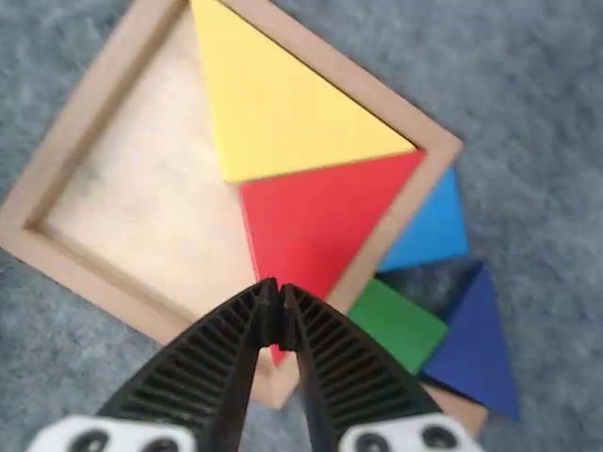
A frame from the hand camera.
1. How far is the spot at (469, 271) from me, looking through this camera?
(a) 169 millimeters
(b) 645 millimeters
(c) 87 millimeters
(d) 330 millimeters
(a) 169 millimeters
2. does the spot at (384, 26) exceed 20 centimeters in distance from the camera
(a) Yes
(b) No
(b) No
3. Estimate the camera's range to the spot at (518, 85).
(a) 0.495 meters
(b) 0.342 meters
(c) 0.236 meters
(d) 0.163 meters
(d) 0.163 meters
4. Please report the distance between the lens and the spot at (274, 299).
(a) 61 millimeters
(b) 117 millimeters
(b) 117 millimeters
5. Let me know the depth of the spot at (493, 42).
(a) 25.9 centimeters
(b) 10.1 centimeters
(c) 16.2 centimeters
(c) 16.2 centimeters
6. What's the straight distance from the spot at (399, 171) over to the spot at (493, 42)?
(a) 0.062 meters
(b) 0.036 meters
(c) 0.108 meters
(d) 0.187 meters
(a) 0.062 meters
